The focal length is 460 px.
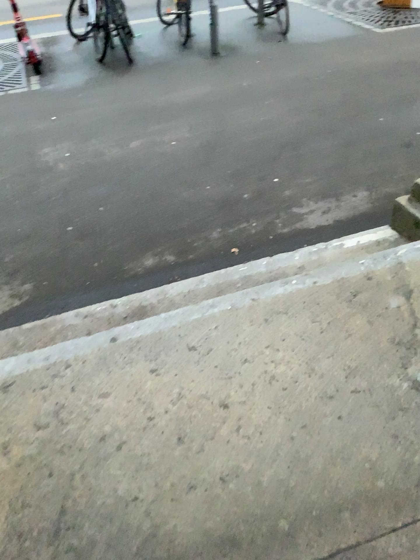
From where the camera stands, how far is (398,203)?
2.26m

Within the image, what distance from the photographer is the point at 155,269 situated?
7.55 feet

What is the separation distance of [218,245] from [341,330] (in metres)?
0.96

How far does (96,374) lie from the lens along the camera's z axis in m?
1.59

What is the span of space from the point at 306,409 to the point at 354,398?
0.16m

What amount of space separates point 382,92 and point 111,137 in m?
2.37

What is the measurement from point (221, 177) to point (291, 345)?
65.8 inches

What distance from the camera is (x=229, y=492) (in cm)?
124

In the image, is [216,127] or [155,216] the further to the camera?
[216,127]

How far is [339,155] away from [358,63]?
2178mm

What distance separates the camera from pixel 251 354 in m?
1.60

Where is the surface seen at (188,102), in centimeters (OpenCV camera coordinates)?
(-19, -154, 416)

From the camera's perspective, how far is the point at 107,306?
6.82 ft

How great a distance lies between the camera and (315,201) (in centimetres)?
272

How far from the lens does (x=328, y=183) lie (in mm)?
2867

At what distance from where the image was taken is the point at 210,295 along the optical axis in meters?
2.06

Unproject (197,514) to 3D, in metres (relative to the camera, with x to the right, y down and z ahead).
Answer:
(-0.03, 0.63, 1.21)

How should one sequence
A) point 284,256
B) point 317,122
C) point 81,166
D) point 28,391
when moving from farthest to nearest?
point 317,122 > point 81,166 > point 284,256 > point 28,391

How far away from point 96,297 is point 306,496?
131cm

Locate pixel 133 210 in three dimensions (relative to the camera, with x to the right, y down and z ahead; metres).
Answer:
(-0.45, -0.38, 2.78)

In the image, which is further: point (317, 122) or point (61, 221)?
point (317, 122)

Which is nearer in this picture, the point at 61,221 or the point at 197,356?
the point at 197,356

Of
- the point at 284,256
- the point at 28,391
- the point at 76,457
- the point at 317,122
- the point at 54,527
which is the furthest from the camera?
the point at 317,122
